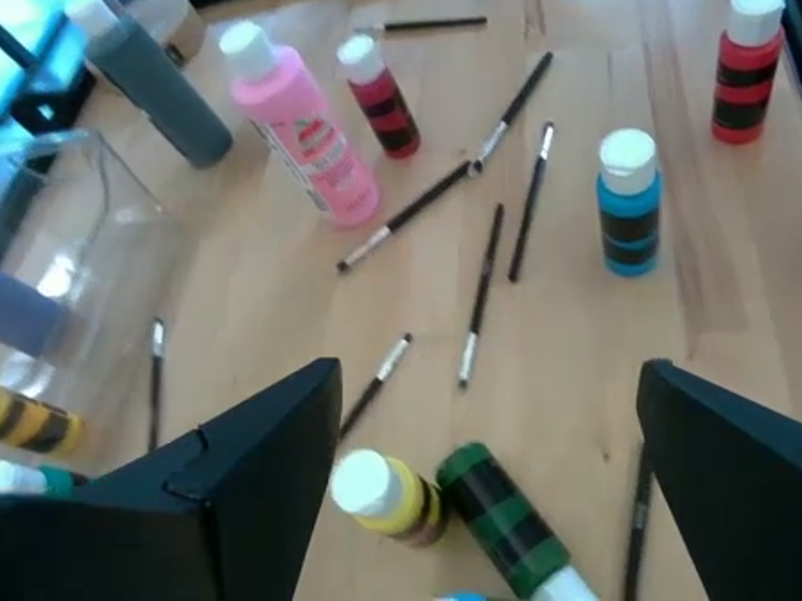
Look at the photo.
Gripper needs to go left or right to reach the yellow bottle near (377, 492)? left
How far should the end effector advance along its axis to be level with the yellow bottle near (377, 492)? 10.2 centimetres
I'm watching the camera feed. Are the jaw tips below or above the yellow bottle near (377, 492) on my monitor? above
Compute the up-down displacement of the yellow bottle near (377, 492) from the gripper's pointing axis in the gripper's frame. down by 11.0 centimetres
